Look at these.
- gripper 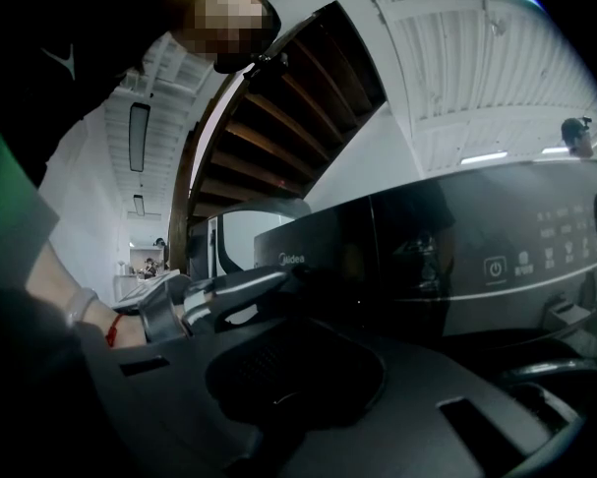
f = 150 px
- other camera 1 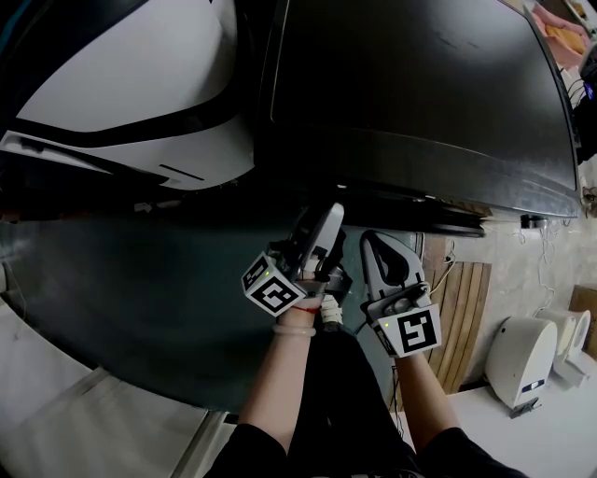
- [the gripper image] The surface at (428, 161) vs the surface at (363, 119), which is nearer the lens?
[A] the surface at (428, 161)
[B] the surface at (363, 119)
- B
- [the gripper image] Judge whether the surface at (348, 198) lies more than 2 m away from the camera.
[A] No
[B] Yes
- A
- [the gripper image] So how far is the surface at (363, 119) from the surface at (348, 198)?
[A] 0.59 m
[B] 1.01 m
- B
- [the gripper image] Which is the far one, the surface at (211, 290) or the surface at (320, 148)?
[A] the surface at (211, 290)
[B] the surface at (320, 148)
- B
